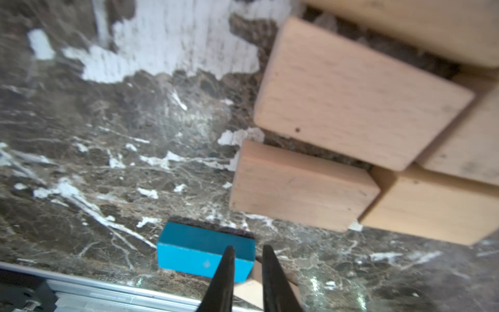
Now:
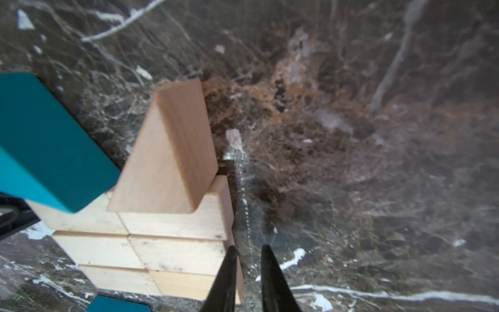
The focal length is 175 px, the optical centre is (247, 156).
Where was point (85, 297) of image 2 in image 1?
[135, 226]
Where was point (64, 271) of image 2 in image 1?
[126, 172]
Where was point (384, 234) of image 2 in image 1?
out of view
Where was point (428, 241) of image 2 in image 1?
out of view
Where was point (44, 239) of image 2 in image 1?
[124, 84]
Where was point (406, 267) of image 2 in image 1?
out of view
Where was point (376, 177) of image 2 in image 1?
out of view
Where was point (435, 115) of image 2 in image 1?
out of view
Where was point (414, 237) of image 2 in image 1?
out of view
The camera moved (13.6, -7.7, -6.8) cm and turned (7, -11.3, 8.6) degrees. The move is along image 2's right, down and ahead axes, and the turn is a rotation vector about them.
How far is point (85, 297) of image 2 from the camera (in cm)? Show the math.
Match in image 1: (135, 226)
Lens distortion: small, but non-square pixels can throw off triangulation
Depth ≈ 19.3 cm
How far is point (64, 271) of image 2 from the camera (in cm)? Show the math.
Match in image 1: (126, 172)
Lens distortion: small, but non-square pixels can throw off triangulation
Depth ≈ 17.1 cm
